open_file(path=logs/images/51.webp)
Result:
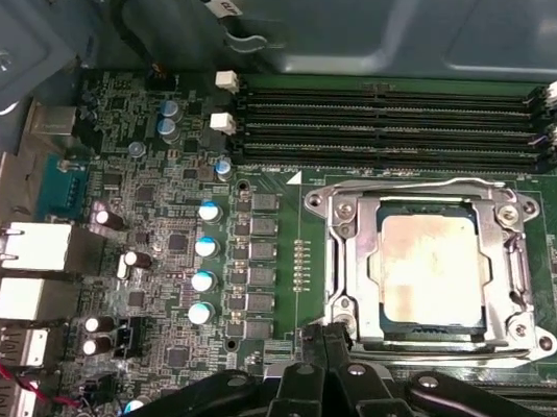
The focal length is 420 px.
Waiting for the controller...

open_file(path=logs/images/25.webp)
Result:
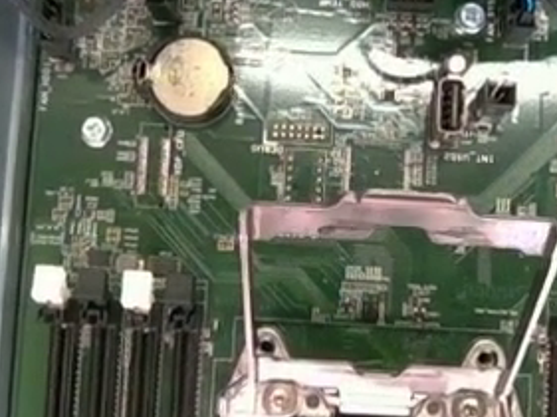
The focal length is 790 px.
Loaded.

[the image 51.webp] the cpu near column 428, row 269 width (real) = 4.5 cm
